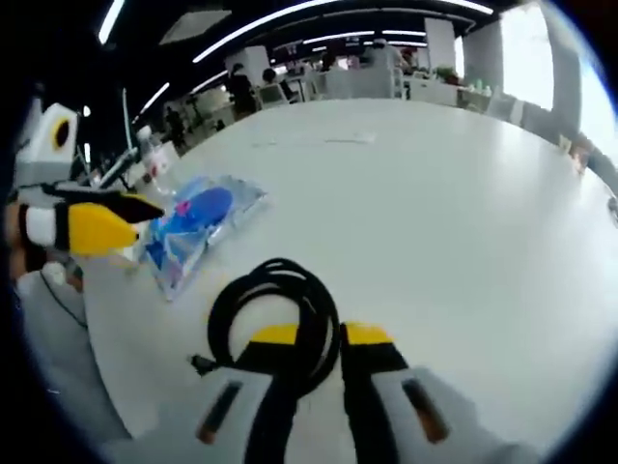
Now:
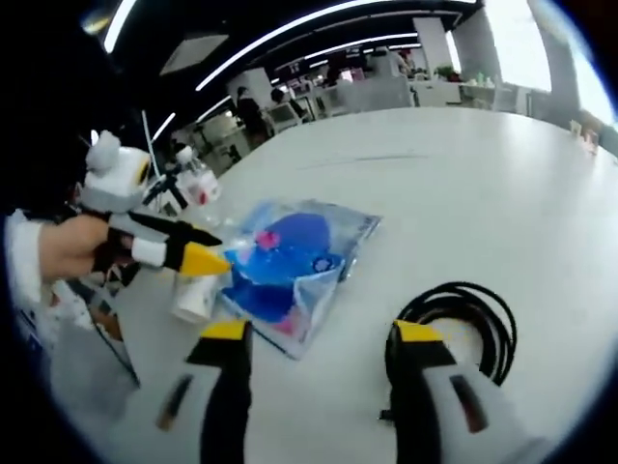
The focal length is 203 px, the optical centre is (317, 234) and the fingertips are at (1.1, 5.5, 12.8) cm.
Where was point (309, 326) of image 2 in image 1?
[181, 276]
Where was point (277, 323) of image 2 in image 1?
[165, 271]
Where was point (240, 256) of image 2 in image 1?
[162, 220]
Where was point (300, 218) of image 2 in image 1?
[214, 191]
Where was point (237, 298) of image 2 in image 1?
[153, 252]
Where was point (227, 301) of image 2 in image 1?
[147, 253]
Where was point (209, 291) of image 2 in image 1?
[136, 245]
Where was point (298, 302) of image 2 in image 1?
[169, 253]
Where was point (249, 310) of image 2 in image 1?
[157, 261]
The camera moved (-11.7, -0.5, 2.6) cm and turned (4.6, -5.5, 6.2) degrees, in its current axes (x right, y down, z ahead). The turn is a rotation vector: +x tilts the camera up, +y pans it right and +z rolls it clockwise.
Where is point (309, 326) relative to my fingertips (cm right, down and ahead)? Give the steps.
Same point in image 1: (181, 276)
Lens distortion: too large to triangulate
Estimated depth ≈ 16.7 cm
Right of the camera ≈ -0.7 cm
Down from the camera ≈ 8.1 cm
From the fingertips = (right, down, depth) - fingertips = (-0.7, 8.1, 16.7) - (1.1, 5.5, 12.8) = (-1.8, 2.6, 3.9) cm
Is that point where the fingertips would close? no
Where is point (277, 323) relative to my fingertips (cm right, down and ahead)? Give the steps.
Same point in image 1: (165, 271)
Lens distortion: too large to triangulate
Estimated depth ≈ 18.0 cm
Right of the camera ≈ -3.9 cm
Down from the camera ≈ 8.5 cm
From the fingertips = (right, down, depth) - fingertips = (-3.9, 8.5, 18.0) - (1.1, 5.5, 12.8) = (-5.0, 3.0, 5.2) cm
Is that point where the fingertips would close? no
